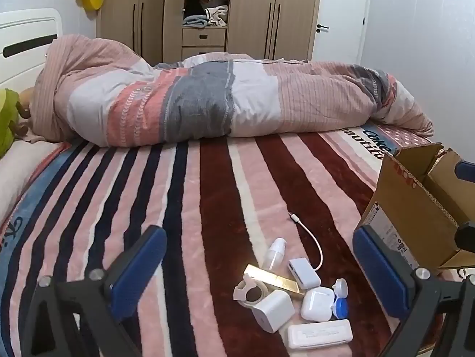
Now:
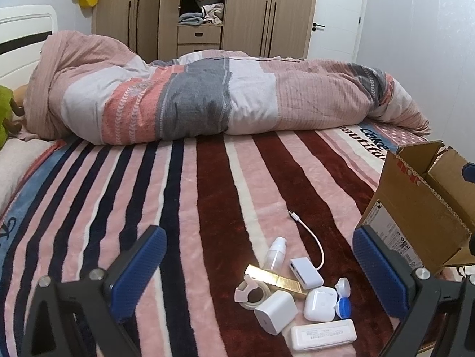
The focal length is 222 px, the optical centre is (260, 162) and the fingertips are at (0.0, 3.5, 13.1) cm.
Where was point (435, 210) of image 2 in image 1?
[430, 212]
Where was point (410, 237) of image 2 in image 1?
[407, 239]
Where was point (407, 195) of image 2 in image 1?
[404, 197]
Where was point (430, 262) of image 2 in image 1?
[426, 264]
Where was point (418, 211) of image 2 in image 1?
[414, 214]
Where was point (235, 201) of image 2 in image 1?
[237, 202]
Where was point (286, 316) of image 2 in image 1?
[283, 315]
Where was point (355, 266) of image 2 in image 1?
[352, 267]
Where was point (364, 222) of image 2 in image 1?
[363, 223]
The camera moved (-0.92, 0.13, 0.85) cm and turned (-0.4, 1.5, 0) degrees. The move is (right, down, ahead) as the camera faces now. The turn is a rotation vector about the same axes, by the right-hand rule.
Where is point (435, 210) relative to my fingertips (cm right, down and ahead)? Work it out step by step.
Same point in image 1: (430, 212)
Lens distortion: too large to triangulate
Depth by eye ≈ 17.7 cm
Right of the camera ≈ 18.7 cm
Down from the camera ≈ 5.1 cm
Offset = (right, down, depth) - fingertips = (18.7, 5.1, 17.7) - (0.0, 3.5, 13.1) = (18.7, 1.6, 4.6) cm
Between the fingers? no
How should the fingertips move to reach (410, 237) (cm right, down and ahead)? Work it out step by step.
Same point in image 1: (407, 239)
Lens distortion: too large to triangulate
Depth by eye ≈ 22.0 cm
Right of the camera ≈ 18.9 cm
Down from the camera ≈ 9.5 cm
Offset = (right, down, depth) - fingertips = (18.9, 9.5, 22.0) - (0.0, 3.5, 13.1) = (18.9, 6.0, 8.9) cm
Between the fingers? no
